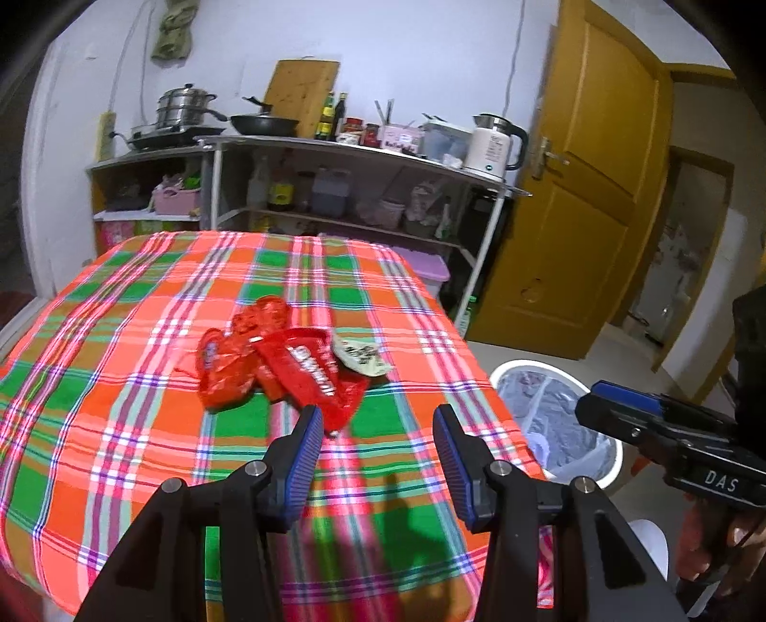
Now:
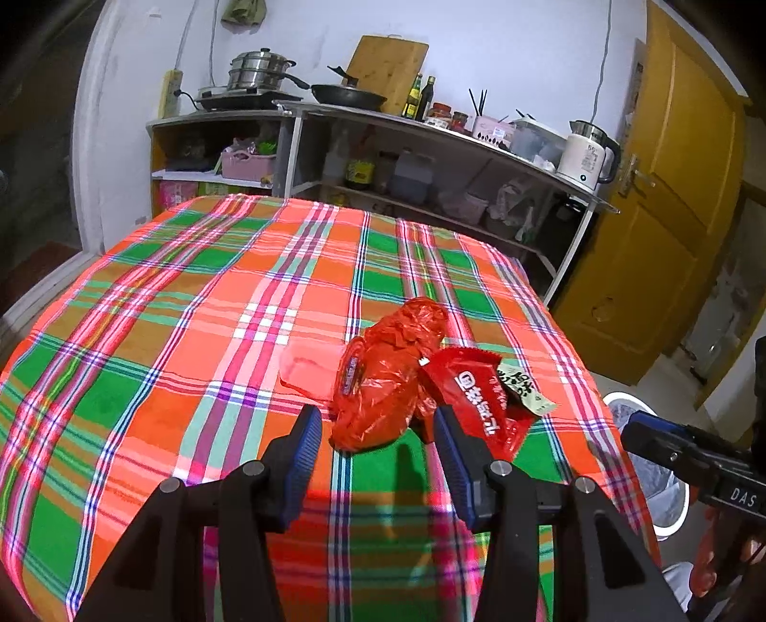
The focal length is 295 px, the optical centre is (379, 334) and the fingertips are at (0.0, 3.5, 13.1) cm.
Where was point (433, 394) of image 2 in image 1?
[265, 363]
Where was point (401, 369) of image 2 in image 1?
[240, 346]
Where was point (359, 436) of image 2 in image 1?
[210, 394]
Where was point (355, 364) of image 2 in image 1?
[214, 347]
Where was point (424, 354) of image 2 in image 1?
[260, 335]
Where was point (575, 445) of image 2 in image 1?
[430, 404]
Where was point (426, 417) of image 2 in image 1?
[263, 380]
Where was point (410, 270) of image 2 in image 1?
[292, 278]
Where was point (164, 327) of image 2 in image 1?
[103, 343]
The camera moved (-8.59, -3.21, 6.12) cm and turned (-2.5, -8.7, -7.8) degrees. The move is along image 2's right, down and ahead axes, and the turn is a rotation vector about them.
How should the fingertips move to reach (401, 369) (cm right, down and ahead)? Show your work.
Match in image 1: (240, 346)
Lens distortion: too large to triangulate
Estimated depth ≈ 16.2 cm
Right of the camera = (x − centre x) × depth ÷ focal length = (401 − 379) × 16.2 ÷ 295 = 1.2 cm
Down from the camera = (y − centre y) × depth ÷ focal length = (369 − 334) × 16.2 ÷ 295 = 1.9 cm
From the fingertips = (right, down, depth) − fingertips = (1.2, 1.9, 16.2) − (0.0, 3.5, 13.1) = (1.2, -1.6, 3.1) cm
If I closed now, would that point be between the fingertips? no
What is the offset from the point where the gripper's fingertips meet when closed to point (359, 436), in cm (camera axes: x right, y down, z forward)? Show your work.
Match in image 1: (210, 394)
Lens distortion: too large to triangulate
Estimated depth ≈ 14.0 cm
Right of the camera ≈ -1.0 cm
Down from the camera ≈ 5.1 cm
From the fingertips = (right, down, depth) − fingertips = (-1.0, 5.1, 14.0) − (0.0, 3.5, 13.1) = (-1.0, 1.6, 0.9) cm
If I closed now, would that point be between the fingertips? maybe
